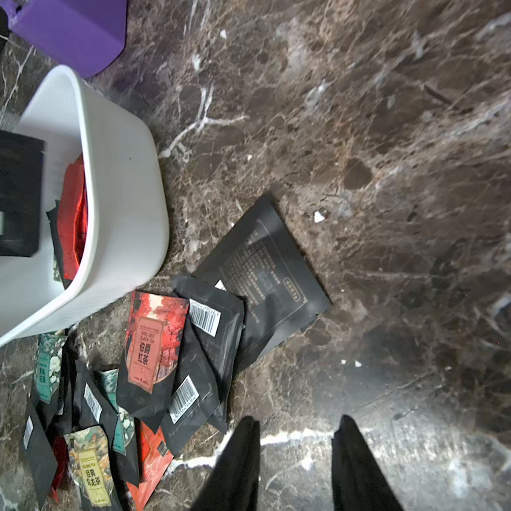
1. Where, right or left, would the white storage box @ (24, 304) be in a top-bottom flipped copy of the picture?
Left.
2. Would the centre of the photo get closer to the white storage box @ (24, 304) if the white storage box @ (24, 304) were nudged slightly leftward?
No.
